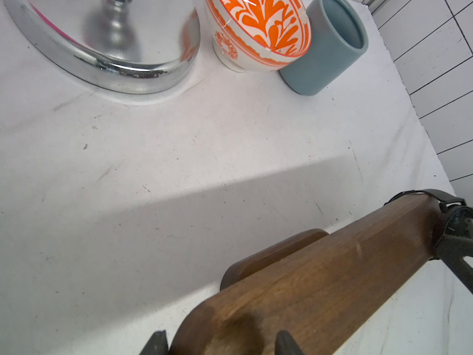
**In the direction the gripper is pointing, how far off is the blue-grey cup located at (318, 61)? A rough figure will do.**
Something like 24 centimeters.

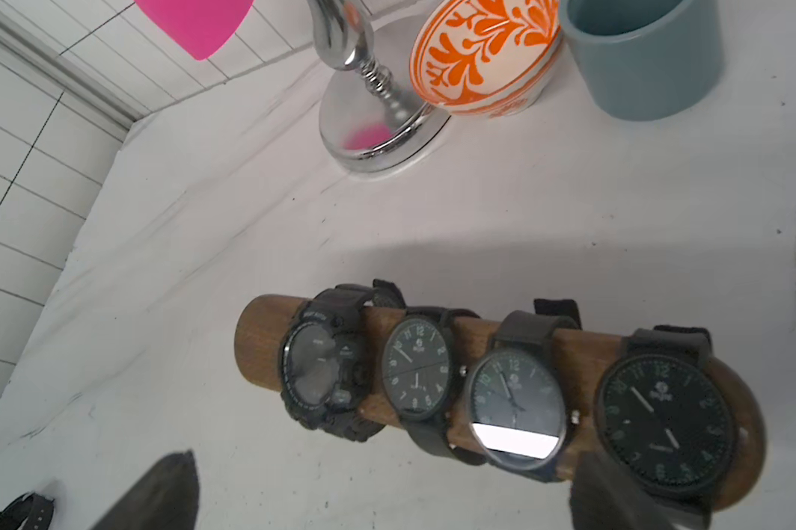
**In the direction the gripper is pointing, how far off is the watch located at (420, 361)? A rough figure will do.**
Something like 10 centimeters.

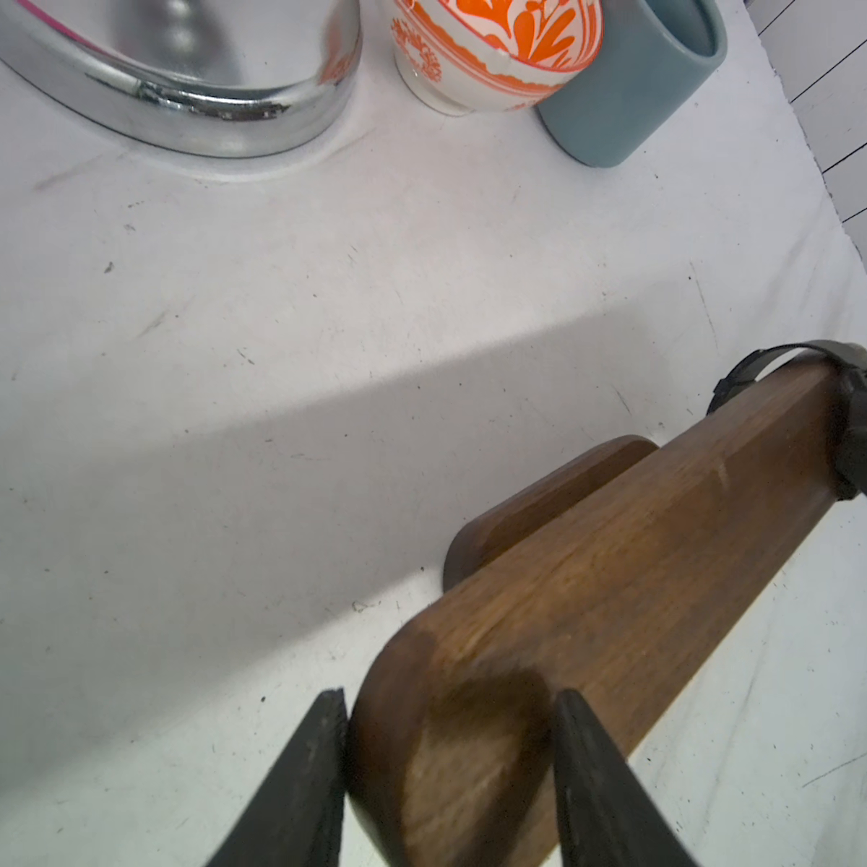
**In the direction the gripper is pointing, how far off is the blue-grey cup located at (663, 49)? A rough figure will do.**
Something like 22 centimeters.

